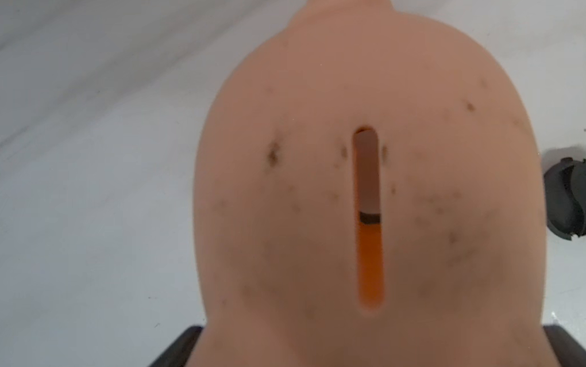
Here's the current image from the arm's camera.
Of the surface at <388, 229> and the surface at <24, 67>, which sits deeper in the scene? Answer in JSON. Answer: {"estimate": "surface at <24, 67>"}
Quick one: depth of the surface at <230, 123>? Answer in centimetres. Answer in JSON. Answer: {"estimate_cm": 8}
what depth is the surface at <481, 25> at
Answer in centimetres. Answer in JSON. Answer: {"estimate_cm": 15}
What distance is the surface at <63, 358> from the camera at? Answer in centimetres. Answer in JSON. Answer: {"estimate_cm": 21}
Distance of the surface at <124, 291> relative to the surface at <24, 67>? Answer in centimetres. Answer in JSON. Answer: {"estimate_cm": 10}
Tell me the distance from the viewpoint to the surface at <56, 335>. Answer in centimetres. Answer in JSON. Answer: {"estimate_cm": 21}
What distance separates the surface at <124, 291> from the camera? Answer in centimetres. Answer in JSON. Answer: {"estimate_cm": 20}
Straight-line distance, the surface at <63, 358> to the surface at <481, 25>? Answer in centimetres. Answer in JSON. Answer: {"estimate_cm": 24}
